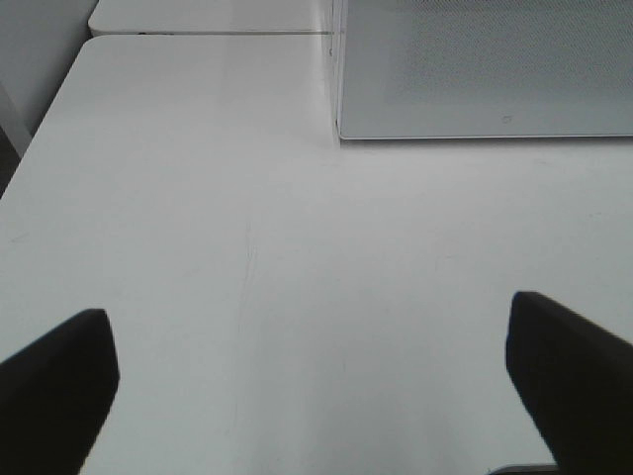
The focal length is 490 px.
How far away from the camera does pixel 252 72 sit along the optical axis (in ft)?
2.113

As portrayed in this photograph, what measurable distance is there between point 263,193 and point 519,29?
283 mm

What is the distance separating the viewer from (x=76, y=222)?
1.564 ft

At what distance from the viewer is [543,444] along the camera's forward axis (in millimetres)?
345

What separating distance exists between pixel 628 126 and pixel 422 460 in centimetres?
41.6

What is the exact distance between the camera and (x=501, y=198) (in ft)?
1.626

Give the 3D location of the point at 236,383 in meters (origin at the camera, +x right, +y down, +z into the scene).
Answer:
(-0.059, 0.127, 0.372)

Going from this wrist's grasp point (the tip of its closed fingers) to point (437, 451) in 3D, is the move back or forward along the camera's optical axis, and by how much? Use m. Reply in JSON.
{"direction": "forward", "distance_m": 0.220}

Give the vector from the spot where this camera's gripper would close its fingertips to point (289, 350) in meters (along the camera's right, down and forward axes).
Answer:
(-0.020, 0.076, 0.269)

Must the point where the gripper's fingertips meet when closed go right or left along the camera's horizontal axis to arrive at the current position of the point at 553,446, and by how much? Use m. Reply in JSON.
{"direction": "right", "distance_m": 0.051}

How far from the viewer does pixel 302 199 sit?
0.495 m

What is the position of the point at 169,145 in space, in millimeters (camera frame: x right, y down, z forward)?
(-163, -79, 550)

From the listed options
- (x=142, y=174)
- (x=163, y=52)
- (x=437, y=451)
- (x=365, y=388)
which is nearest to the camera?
(x=437, y=451)

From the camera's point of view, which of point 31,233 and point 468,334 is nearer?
point 468,334

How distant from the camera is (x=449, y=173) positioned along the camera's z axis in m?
0.519

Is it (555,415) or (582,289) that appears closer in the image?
(555,415)

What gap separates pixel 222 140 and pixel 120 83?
0.179 m

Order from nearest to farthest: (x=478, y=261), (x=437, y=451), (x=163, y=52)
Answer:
(x=437, y=451), (x=478, y=261), (x=163, y=52)

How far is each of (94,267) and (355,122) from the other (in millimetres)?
290

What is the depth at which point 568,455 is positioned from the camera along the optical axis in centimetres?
9.9

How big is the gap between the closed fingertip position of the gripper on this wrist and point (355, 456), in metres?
0.257

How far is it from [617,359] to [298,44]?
664 millimetres

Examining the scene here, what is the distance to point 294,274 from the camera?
1.431 feet

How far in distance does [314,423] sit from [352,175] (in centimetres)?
25.6

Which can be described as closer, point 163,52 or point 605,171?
point 605,171

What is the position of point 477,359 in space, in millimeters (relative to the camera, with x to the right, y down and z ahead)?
(127, 112, 384)

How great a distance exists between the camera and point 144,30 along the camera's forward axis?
713 mm
